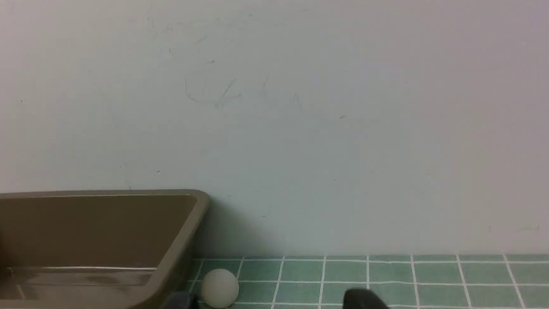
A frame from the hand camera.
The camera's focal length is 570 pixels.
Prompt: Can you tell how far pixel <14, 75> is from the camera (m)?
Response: roughly 0.638 metres

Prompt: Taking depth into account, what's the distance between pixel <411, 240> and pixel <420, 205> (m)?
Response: roughly 0.047 metres

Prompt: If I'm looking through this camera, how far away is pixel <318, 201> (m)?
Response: roughly 0.656 metres

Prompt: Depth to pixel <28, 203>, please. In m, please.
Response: roughly 0.676 metres

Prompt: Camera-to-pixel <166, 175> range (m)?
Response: roughly 0.667 metres

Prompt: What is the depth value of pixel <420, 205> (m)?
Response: roughly 0.643 metres

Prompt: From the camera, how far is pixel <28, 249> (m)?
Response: roughly 0.698 metres

